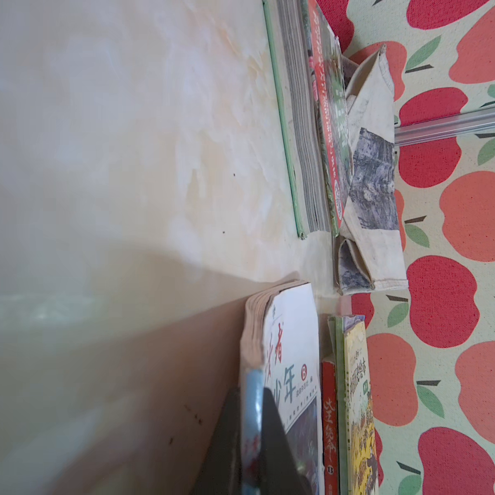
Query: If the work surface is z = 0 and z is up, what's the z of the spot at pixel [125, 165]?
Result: Its height is 0.000 m.
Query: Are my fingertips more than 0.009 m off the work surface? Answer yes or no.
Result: yes
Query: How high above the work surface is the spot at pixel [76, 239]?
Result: It's 0.000 m up.
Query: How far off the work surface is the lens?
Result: It's 0.065 m up.
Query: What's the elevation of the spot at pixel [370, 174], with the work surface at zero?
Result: It's 0.060 m up.
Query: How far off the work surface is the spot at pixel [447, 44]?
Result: It's 0.191 m up.
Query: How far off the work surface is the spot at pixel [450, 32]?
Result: It's 0.190 m up.
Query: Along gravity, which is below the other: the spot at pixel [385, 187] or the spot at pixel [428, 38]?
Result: The spot at pixel [385, 187] is lower.
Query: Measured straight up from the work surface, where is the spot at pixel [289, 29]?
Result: It's 0.018 m up.
